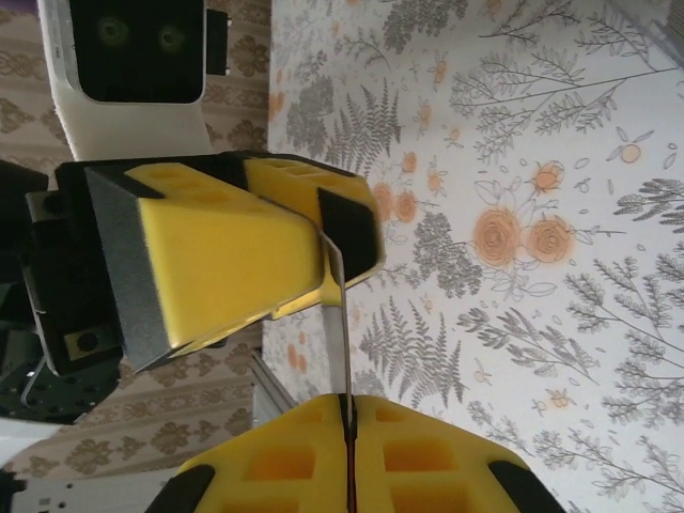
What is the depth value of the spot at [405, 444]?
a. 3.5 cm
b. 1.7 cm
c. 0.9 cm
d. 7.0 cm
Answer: d.
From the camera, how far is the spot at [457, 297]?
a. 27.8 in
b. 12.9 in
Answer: b.
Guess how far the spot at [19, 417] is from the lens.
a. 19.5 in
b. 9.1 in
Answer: b.
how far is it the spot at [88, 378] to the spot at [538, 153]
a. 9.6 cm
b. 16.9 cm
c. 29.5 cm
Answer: c.
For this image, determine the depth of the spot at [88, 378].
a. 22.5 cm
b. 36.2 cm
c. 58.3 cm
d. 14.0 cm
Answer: a.
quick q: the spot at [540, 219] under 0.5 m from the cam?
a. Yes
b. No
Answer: a.
